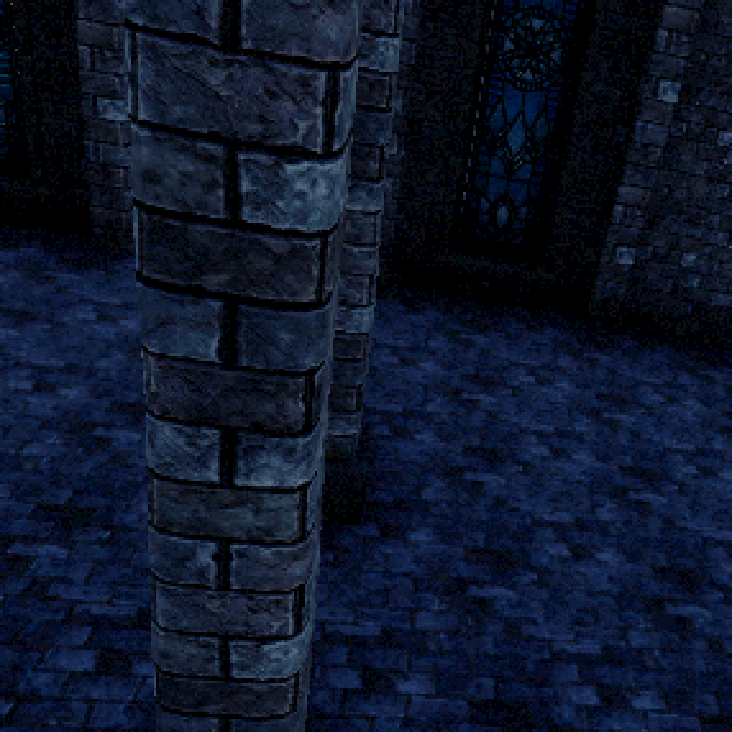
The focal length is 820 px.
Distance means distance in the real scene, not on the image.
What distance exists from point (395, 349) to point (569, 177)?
306 centimetres

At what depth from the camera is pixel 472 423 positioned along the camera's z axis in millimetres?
7889

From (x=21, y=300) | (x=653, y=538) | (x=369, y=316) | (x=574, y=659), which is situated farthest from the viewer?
(x=21, y=300)

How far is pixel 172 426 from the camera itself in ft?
8.37

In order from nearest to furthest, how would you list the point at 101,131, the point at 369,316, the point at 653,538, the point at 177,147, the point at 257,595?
1. the point at 177,147
2. the point at 257,595
3. the point at 369,316
4. the point at 653,538
5. the point at 101,131

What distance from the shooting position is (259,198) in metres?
2.22

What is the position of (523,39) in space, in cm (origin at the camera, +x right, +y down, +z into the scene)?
(188, -370, 966)

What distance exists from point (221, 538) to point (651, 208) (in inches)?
336

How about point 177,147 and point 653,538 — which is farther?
point 653,538

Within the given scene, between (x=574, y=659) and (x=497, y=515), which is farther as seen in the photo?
(x=497, y=515)

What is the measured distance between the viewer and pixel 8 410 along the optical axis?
7.35 meters

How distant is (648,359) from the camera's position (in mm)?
9770

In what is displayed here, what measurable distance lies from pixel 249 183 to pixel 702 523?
581 cm

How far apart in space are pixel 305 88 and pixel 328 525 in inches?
180

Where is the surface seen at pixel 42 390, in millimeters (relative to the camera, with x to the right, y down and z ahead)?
(-2614, 265, 7684)

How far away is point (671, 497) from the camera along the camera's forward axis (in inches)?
276

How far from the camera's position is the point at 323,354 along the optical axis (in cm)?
251

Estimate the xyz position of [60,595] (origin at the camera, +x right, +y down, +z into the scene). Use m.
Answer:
(-1.82, 1.45, 5.47)

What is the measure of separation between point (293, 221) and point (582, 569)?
4.61 metres

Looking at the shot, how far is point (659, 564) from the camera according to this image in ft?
20.1

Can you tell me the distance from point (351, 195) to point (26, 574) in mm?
3132

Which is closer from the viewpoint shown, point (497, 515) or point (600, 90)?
point (497, 515)

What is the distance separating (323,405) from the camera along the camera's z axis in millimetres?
2736
